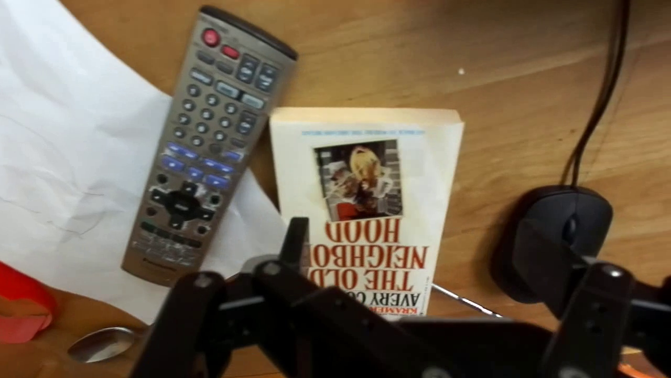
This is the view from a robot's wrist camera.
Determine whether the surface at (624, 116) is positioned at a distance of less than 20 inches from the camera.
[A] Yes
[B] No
[A] Yes

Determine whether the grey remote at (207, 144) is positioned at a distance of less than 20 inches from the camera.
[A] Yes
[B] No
[A] Yes

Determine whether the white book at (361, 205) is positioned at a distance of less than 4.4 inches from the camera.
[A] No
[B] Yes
[A] No

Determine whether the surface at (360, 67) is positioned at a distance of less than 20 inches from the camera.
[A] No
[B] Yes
[B] Yes

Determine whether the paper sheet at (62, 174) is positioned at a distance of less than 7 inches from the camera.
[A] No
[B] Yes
[A] No

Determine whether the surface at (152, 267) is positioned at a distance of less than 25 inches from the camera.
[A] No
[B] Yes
[B] Yes

